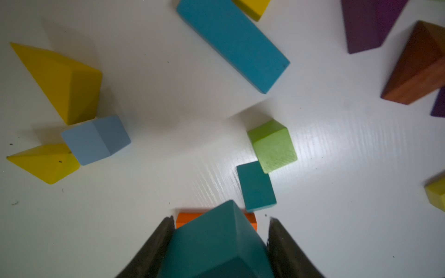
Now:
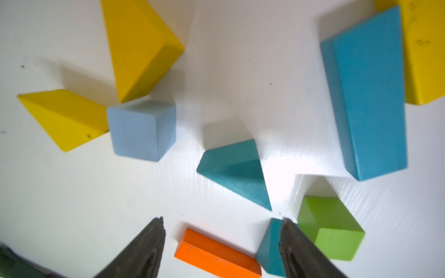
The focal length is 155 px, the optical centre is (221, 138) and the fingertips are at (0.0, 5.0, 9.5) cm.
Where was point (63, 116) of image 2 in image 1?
[38, 156]
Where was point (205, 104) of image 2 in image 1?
[138, 101]
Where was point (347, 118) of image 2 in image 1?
[222, 53]
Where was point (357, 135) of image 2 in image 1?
[236, 61]
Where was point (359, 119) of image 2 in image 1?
[231, 50]
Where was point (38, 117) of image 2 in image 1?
[25, 167]
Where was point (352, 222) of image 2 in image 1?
[279, 126]
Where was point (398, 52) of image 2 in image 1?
out of view
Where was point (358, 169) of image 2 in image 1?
[256, 85]
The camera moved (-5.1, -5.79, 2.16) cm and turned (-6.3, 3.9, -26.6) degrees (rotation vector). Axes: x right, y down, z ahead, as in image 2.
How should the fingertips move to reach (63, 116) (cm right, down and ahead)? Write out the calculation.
Same point in image 1: (38, 156)
Lens distortion: small
With the camera's turn undone = (38, 156) rotated by (6.3, -3.9, 26.6) degrees = (23, 44)
Shift in y = 44 - 116 = -72 px
Pixels from centre = 44 - 138 = -94 px
Depth = (focal length * move down - pixels from centre * move ahead) / shift = (155 * (-5.79) - (-94) * 2.16) / (-72) = (-897.45 - (-203.04)) / (-72) = -694.41 / (-72) = 9.6 cm
Right of the camera = (x - centre x) * depth / focal length = (63 - 221) * 9.6 / 155 = -9.8 cm
Down from the camera = (y - centre y) * depth / focal length = (116 - 138) * 9.6 / 155 = -1.4 cm
Offset = (right, down, depth) - fingertips = (-9.8, -1.4, 9.6) - (0.0, 5.0, 9.5) = (-9.8, -6.4, 0.1) cm
Between the fingers? no
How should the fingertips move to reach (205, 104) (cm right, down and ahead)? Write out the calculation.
Same point in image 1: (138, 101)
Lens distortion: small
With the camera's turn undone = (138, 101) rotated by (6.3, -3.9, 26.6) degrees = (152, 42)
Shift in y = 42 - 104 = -62 px
Pixels from centre = 42 - 138 = -96 px
Depth = (focal length * move down - pixels from centre * move ahead) / shift = (155 * (-5.79) - (-96) * 2.16) / (-62) = (-897.45 - (-207.36)) / (-62) = -690.09 / (-62) = 11.1 cm
Right of the camera = (x - centre x) * depth / focal length = (205 - 221) * 11.1 / 155 = -1.1 cm
Down from the camera = (y - centre y) * depth / focal length = (104 - 138) * 11.1 / 155 = -2.4 cm
Offset = (right, down, depth) - fingertips = (-1.1, -2.4, 11.1) - (0.0, 5.0, 9.5) = (-1.1, -7.4, 1.6) cm
Between the fingers? no
